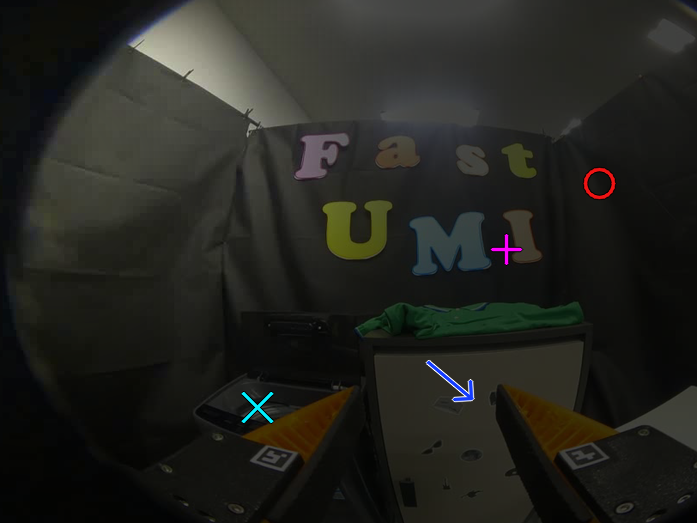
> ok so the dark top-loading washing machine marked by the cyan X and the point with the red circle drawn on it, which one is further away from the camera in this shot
That's the point with the red circle drawn on it.
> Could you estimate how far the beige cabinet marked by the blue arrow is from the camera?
It's 309 millimetres away.
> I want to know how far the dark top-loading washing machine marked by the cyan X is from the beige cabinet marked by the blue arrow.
Approximately 590 millimetres.
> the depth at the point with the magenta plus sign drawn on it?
It's roughly 1112 millimetres from the lens.
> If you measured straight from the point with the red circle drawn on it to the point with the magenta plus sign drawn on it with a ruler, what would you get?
597 millimetres or so.
